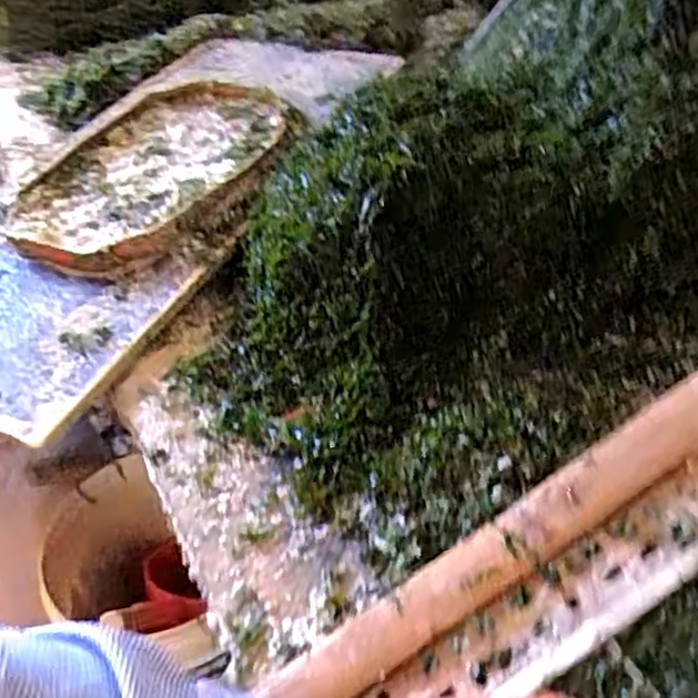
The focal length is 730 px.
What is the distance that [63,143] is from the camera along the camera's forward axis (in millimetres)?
1009

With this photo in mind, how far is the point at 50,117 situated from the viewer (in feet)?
3.569

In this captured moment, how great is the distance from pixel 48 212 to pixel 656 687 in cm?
74.9

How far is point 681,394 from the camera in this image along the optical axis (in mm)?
453

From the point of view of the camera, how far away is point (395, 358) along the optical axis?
2.069 feet

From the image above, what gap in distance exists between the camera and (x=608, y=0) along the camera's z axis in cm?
74.2

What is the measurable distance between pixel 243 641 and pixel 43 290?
1.460ft

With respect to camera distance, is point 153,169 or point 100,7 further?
point 100,7

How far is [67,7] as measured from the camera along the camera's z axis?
145.9 centimetres

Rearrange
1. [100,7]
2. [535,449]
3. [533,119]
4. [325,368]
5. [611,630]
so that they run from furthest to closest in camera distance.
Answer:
[100,7] > [533,119] > [325,368] > [535,449] > [611,630]

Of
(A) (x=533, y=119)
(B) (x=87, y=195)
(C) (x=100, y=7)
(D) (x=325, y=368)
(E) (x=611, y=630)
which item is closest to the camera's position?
(E) (x=611, y=630)

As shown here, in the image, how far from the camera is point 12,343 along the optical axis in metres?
0.701

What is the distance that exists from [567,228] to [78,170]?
0.571 meters

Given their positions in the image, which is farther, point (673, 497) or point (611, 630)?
point (673, 497)

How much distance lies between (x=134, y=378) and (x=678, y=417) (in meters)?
0.449

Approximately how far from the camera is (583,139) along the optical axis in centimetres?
70.3

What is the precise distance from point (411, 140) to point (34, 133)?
0.635 meters

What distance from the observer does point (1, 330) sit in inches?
28.33

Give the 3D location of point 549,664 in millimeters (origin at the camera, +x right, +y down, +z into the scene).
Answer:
(102, 161, 371)

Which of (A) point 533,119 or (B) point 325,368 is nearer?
(B) point 325,368

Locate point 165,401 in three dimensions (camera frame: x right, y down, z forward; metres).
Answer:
(-0.159, 0.045, 0.641)

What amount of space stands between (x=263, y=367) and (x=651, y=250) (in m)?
0.375

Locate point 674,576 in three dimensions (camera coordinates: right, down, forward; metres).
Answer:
(0.168, 0.118, 0.375)
